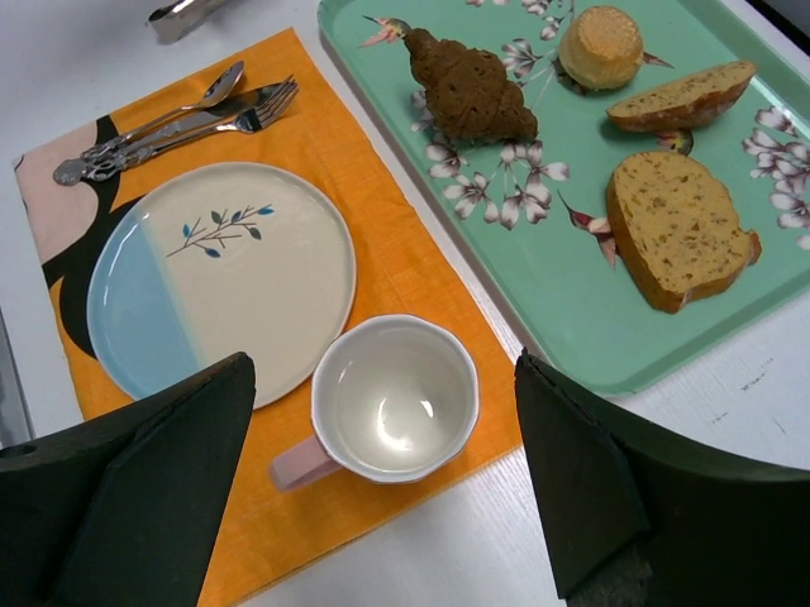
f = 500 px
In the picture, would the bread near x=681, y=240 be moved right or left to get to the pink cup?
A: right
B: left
B: left
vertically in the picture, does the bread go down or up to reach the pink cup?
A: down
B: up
A: down
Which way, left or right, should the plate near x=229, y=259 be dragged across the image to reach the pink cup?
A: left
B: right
B: right
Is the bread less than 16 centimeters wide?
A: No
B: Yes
B: Yes
